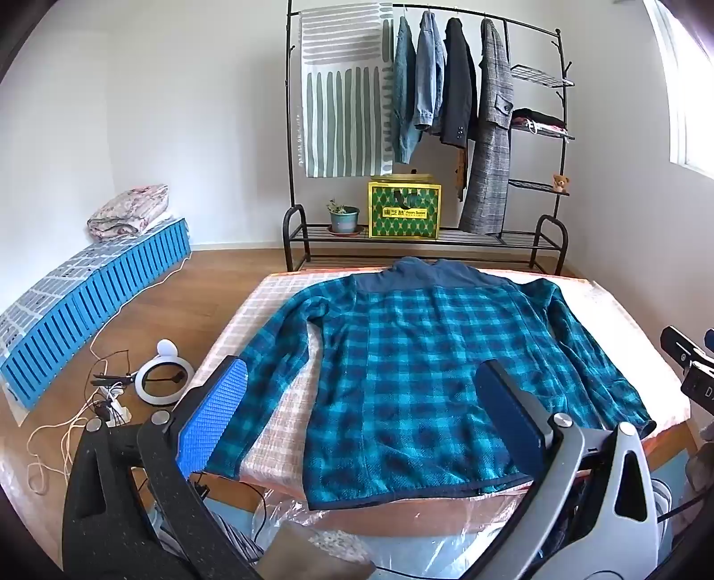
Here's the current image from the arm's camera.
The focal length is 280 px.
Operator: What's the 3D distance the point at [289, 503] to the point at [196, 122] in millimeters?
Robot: 2279 millimetres
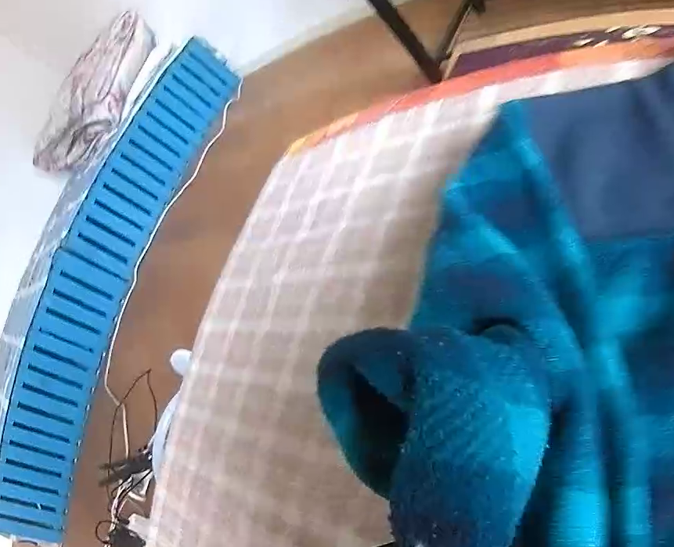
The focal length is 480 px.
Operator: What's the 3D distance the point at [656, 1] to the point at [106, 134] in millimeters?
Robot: 1788 millimetres
